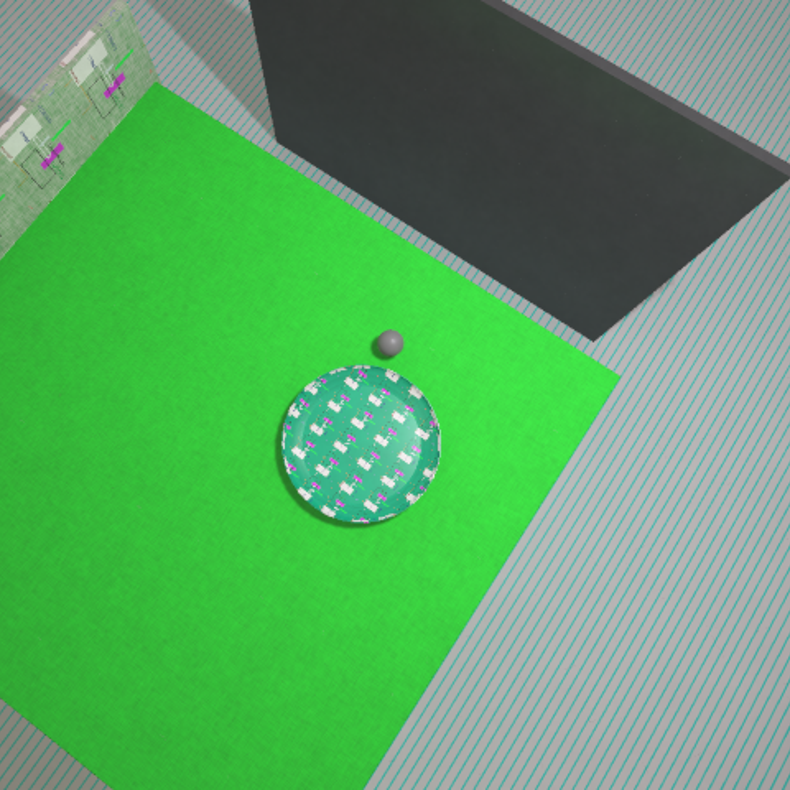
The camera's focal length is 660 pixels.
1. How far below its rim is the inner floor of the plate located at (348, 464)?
roughly 22 mm
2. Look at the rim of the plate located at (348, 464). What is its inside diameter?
roughly 272 mm
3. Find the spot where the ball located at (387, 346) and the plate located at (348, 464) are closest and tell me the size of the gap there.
roughly 24 mm
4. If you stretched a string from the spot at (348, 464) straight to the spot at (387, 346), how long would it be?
roughly 219 mm
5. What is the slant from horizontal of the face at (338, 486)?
roughly 0 degrees
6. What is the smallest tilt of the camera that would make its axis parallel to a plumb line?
roughly 13 degrees
